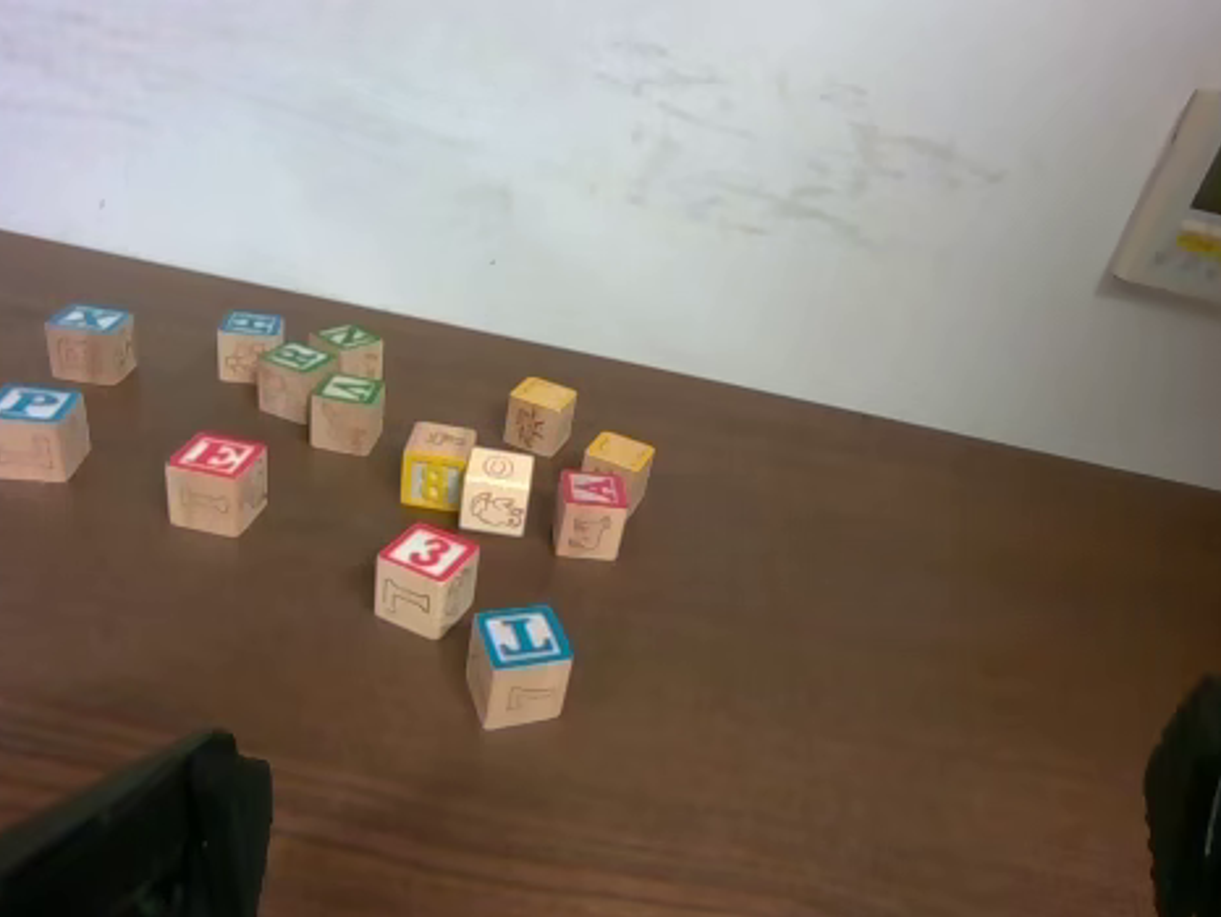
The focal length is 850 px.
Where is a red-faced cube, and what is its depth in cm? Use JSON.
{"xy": [216, 470], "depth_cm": 35.2}
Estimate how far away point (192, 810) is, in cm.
8.1
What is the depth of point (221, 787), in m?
0.086
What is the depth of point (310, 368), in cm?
44.8
